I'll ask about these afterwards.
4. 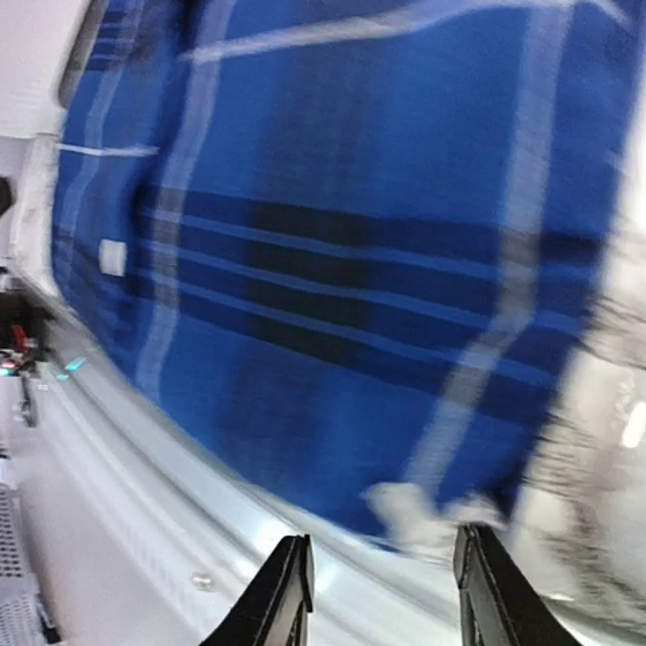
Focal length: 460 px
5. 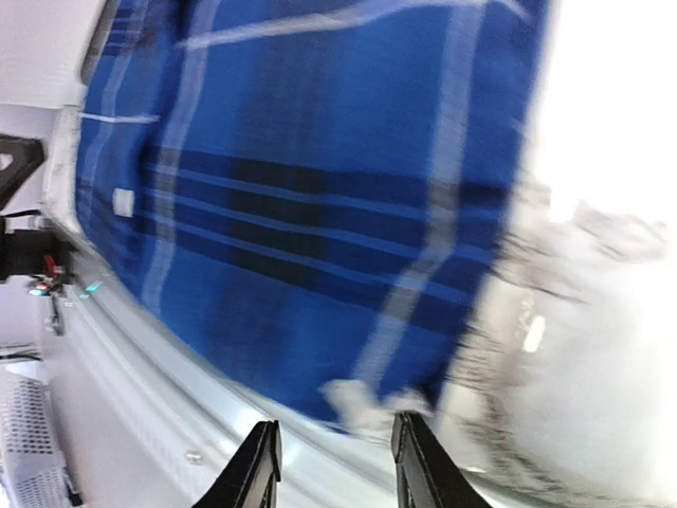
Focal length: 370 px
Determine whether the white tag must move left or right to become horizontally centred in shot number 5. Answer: right
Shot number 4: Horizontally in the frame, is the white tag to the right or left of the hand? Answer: left
